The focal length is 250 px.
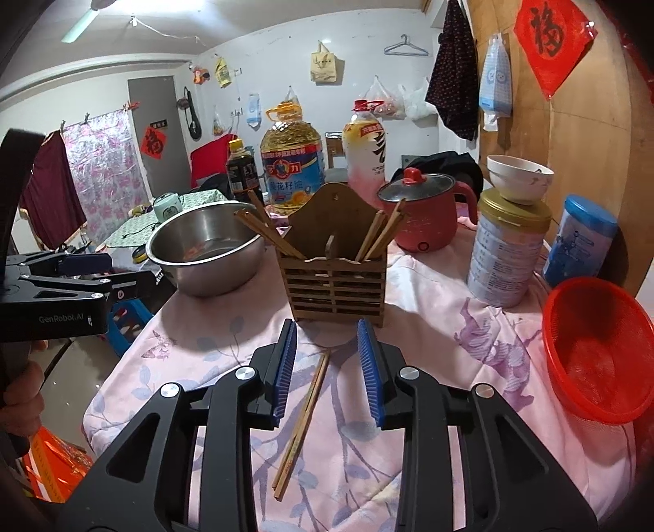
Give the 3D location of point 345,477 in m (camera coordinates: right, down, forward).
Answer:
(0.018, 0.224, 0.190)

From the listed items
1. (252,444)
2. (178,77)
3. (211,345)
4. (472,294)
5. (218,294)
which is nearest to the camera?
(252,444)

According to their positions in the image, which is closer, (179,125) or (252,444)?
(252,444)

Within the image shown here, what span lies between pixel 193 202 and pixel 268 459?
201.6cm

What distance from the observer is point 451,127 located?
1.102m

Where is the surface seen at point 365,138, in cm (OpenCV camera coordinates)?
(8.4, -27.6, 51.3)

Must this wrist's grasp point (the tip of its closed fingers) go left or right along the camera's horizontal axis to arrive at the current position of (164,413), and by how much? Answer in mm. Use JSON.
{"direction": "left", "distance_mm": 54}

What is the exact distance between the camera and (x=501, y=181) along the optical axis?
0.946 ft

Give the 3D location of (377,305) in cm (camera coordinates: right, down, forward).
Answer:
(6.9, 6.0, 34.4)

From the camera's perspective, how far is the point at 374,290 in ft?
1.074

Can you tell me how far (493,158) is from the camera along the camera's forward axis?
0.321m

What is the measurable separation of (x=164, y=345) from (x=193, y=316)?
0.081 m

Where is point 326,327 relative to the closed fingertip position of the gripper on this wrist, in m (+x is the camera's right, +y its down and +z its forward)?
(-0.003, 0.064, 0.248)

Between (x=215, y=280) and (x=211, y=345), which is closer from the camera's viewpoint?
(x=211, y=345)

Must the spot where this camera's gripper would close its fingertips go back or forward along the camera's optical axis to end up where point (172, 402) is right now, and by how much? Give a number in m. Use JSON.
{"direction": "back", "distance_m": 0.067}

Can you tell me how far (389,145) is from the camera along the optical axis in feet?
7.644

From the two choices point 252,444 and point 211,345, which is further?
point 211,345

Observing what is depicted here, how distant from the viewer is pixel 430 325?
0.353 m

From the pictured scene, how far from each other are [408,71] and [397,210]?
248.2 centimetres

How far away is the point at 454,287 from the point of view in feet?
1.353

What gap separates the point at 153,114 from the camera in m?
1.997

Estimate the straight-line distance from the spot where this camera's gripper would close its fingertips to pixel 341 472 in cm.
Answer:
19.6

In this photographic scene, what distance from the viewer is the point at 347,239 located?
0.355 meters

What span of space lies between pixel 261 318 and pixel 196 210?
13.63 inches

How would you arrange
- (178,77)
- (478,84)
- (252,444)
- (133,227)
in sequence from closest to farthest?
(252,444) → (478,84) → (133,227) → (178,77)

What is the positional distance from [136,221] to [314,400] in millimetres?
2343

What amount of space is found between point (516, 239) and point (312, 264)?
298mm
